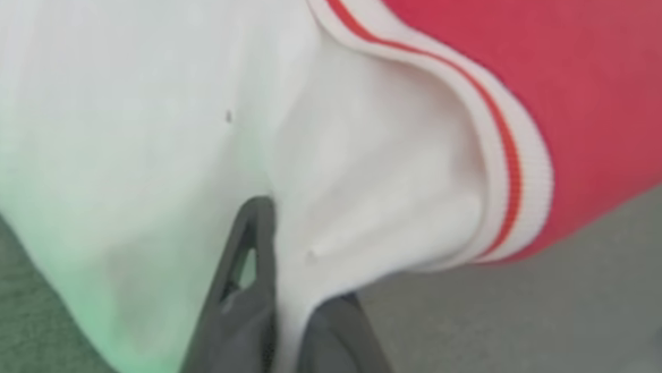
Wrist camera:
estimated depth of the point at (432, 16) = 17.1 centimetres
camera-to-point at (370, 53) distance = 14.7 centimetres
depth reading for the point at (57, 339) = 11.9 centimetres
